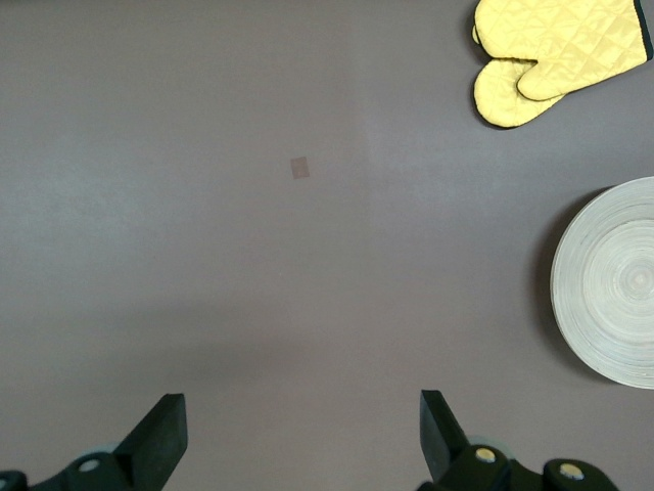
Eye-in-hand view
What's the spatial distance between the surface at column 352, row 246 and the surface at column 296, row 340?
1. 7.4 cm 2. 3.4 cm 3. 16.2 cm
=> 3
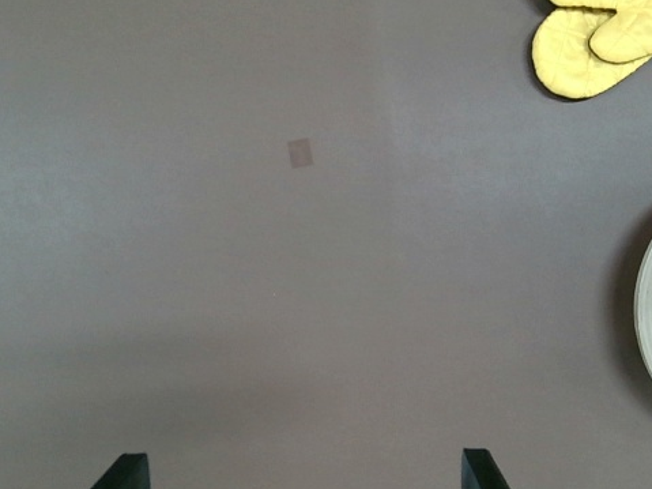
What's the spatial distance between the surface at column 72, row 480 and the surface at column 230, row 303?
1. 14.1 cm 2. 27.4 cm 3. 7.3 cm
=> 2
